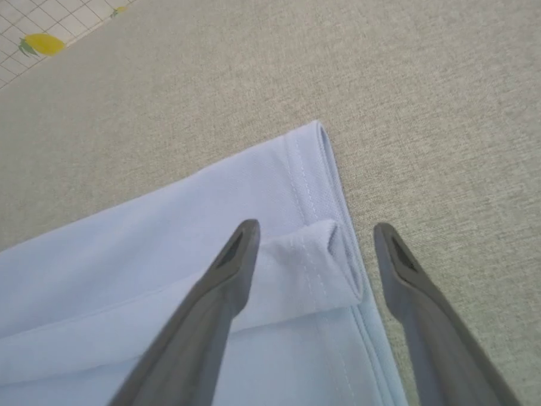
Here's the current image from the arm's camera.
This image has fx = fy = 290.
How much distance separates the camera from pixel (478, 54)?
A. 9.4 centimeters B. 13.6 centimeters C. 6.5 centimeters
B
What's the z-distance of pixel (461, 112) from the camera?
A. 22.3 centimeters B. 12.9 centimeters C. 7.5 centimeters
B
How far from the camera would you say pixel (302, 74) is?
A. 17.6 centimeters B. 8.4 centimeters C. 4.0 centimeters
A
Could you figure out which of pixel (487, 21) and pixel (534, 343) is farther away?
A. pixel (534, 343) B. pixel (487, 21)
B
